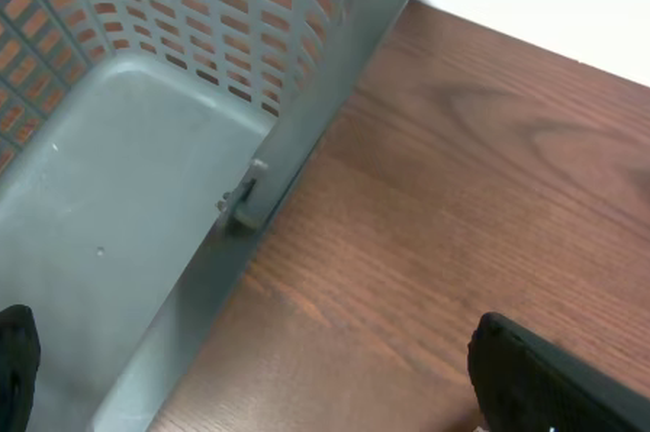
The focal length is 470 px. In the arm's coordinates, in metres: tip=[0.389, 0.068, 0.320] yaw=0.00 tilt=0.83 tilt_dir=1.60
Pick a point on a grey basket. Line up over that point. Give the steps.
Grey basket: pixel (122, 50)
Where the gripper would land: (269, 350)
Gap right in the image ≈ -0.144 m
Gap up in the image ≈ 0.272 m
Image right, in the arm's axes = (cos(yaw), sin(yaw)) = (cos(0.00), sin(0.00)) = (1.000, 0.000)
Image up, in the arm's axes = (-sin(yaw), cos(yaw)) = (0.000, 1.000)
Move = gap right × image right + gap up × image up = -0.144 × (1.000, 0.000) + 0.272 × (0.000, 1.000) = (-0.144, 0.272) m
Goal = tip + move = (0.389, 0.068) + (-0.144, 0.272) = (0.245, 0.340) m
Length of the move = √((-0.144)² + 0.272²) = 0.308 m
Lined up already (within 0.02 m)? 0.308 ≥ 0.02, so no
